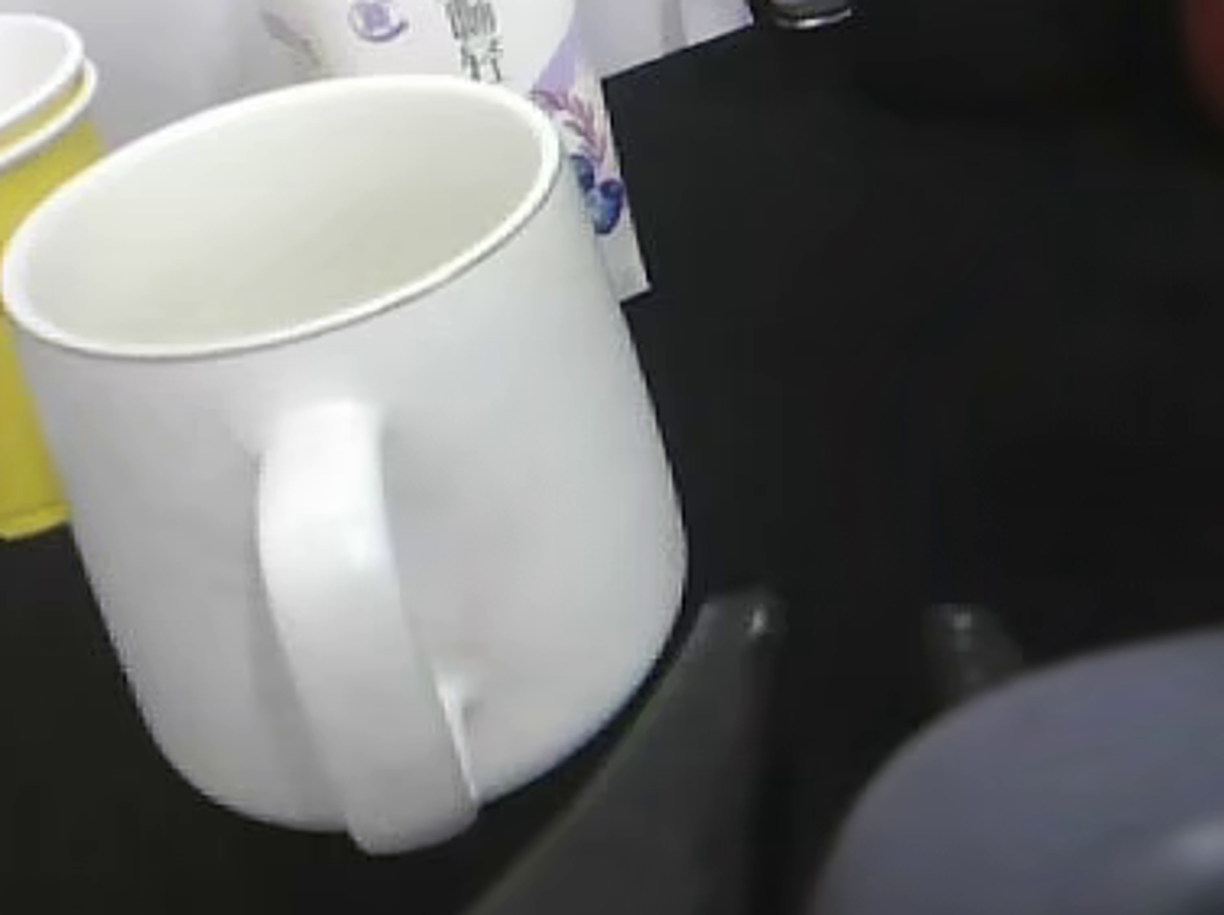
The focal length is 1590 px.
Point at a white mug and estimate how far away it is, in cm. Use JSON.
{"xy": [336, 378], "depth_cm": 20.2}
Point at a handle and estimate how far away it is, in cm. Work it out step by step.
Pixel: (384, 715)
Opposite edges: (288, 418), (435, 837)
Apparent size = √((435 − 288)² + (837 − 418)²) = 444 px
Actual size ≈ 5.4 cm
Distance from the camera = focal length × actual size / apparent size = 1590 × 5.4 / 444 = 19.3 cm
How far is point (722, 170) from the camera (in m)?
0.41
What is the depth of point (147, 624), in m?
0.23
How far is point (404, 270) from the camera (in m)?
0.27
